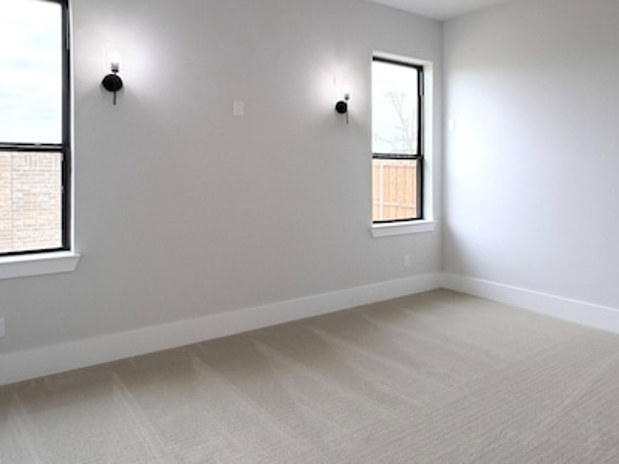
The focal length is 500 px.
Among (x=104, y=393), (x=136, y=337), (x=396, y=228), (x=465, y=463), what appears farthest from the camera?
(x=396, y=228)

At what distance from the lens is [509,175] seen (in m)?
4.90

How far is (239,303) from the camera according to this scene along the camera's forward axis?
14.0 feet

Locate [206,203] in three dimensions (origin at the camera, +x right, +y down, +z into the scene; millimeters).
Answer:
(-813, -233, 4043)

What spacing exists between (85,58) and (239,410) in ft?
8.35

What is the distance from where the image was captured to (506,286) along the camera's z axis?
500 cm

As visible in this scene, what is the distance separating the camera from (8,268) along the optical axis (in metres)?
3.30

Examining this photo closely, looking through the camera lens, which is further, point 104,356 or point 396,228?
point 396,228

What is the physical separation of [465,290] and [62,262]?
392 cm

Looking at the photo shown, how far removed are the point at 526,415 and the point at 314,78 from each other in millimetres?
3246

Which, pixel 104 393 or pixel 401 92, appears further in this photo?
pixel 401 92

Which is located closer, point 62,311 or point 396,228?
point 62,311

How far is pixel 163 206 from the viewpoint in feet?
12.6

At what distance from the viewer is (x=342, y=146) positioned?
479cm

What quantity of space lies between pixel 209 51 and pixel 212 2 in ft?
1.29

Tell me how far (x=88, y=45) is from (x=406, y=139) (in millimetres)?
3278

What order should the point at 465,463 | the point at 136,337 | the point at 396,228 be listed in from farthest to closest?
the point at 396,228, the point at 136,337, the point at 465,463

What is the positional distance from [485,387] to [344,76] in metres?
3.07

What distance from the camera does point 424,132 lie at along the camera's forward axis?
5.55 metres

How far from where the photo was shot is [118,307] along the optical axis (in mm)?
3716

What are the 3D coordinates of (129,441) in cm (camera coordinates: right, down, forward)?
(-90, 106, 262)

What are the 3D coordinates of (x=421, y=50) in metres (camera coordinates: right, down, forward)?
(1.23, -1.99, 5.32)

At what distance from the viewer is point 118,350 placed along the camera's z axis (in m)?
3.72
